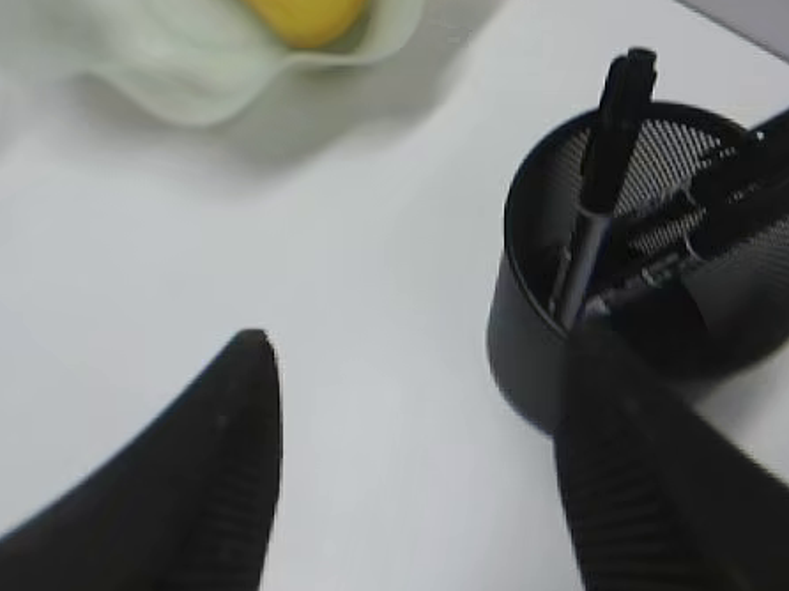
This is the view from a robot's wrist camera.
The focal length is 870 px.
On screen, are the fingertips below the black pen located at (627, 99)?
yes
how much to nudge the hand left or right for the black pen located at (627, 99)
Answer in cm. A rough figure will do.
right: 5 centimeters
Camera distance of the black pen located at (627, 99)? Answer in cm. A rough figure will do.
~20 centimeters
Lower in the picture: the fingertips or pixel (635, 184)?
the fingertips
